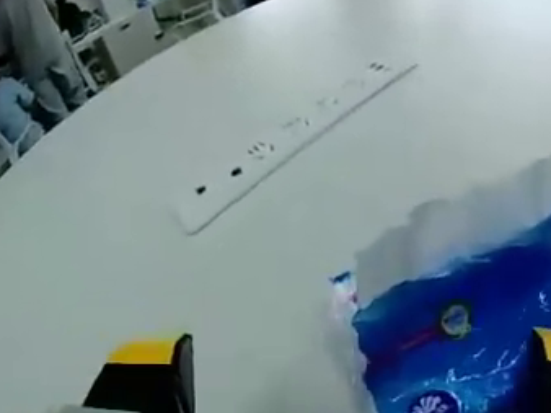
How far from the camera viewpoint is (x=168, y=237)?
26.1 cm

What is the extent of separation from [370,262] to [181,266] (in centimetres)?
15.6

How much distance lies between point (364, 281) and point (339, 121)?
20.6 centimetres

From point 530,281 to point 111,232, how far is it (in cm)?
31.6

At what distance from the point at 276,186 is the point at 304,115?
9.8 cm

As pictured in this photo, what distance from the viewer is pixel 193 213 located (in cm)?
27.1

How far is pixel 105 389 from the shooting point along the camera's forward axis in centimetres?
7.9

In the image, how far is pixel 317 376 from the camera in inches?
6.09

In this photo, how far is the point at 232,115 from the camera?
1.206ft

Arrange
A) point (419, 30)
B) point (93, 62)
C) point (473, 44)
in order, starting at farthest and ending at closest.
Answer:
point (93, 62) → point (419, 30) → point (473, 44)

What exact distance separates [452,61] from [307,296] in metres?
0.304

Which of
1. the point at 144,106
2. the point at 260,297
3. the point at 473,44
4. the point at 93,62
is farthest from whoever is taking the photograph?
the point at 93,62

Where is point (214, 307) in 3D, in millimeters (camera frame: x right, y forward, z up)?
(-39, 203, -61)

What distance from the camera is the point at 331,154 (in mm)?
267

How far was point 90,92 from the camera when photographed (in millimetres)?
2205

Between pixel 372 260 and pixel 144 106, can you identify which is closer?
pixel 372 260

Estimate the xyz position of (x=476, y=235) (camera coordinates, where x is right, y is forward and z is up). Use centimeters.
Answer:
(8.5, 12.9, -1.3)

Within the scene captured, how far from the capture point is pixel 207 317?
200mm

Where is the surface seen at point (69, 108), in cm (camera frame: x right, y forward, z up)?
(-149.5, 205.7, 64.5)

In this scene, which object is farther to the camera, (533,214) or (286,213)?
(286,213)

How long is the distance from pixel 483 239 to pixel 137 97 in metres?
0.559

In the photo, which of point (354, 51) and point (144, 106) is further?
point (144, 106)

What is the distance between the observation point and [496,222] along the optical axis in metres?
0.129
